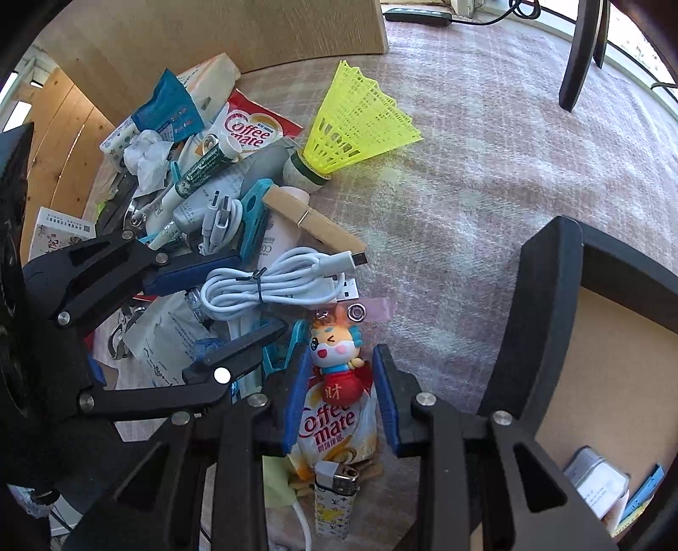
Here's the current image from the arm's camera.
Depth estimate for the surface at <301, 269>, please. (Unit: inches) roughly 4.9 in
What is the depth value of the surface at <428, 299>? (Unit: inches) roughly 5.1 in
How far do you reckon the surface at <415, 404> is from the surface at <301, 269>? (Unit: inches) roughly 3.1 in
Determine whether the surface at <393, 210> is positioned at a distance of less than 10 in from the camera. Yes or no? yes
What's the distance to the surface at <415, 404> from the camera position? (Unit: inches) roughly 3.0 in
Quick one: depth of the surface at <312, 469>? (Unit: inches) roughly 4.7 in
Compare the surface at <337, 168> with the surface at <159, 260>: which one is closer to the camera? the surface at <159, 260>
